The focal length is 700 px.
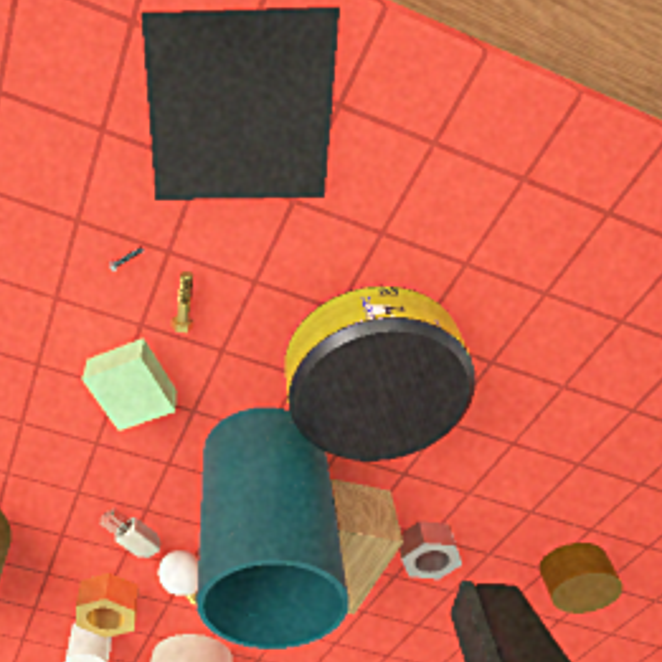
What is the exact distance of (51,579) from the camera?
43.2 cm

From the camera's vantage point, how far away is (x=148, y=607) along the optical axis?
18.03 inches

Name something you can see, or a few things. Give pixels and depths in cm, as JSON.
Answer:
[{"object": "block", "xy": [130, 384], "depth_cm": 33.0}, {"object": "bolt", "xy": [183, 305], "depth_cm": 32.0}, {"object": "mug", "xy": [265, 523], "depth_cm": 30.4}, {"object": "can", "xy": [379, 374], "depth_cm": 32.1}, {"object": "tile", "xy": [239, 100], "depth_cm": 27.9}, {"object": "plug", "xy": [130, 533], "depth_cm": 39.8}]

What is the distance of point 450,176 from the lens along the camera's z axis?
1.024ft

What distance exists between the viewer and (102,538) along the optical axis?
414 mm

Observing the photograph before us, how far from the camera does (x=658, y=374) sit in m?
0.387
